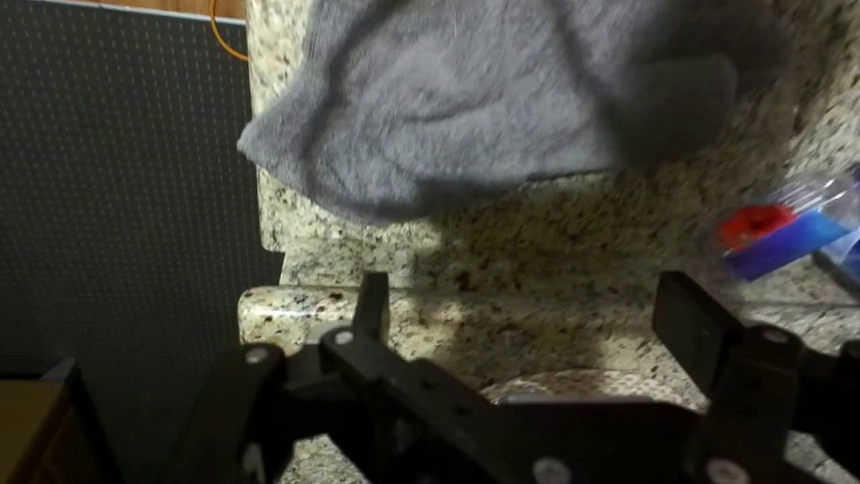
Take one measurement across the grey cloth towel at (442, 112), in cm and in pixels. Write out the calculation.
Physical size ~ 41.7 cm
Endpoints: (265, 112), (729, 112)
Size in the image = 729 - 265 = 464 px
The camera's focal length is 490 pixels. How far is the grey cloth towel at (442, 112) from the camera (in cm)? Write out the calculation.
Distance from the camera = focal length * physical size / size in the image = 490 * 41.7 / 464 = 44.0 cm
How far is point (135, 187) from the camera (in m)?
1.385
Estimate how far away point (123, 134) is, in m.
1.295
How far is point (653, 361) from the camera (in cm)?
48.6
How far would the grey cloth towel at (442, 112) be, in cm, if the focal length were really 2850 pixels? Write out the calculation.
Distance from the camera = focal length * physical size / size in the image = 2850 * 41.7 / 464 = 256.1 cm
